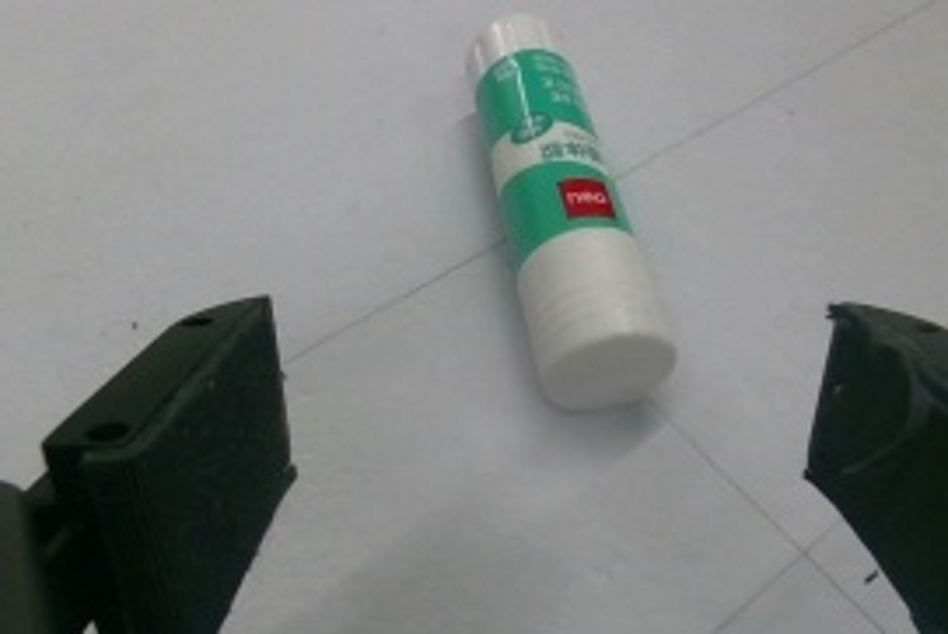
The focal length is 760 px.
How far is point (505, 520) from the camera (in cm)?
13.8
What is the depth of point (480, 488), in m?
0.141
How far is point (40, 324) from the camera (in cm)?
15.6
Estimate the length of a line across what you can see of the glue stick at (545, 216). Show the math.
Real span: about 2.3 cm
Endpoints: (507, 229), (617, 194)
Apparent span = sqrt((617 - 507)^2 + (229 - 194)^2) = 115 px
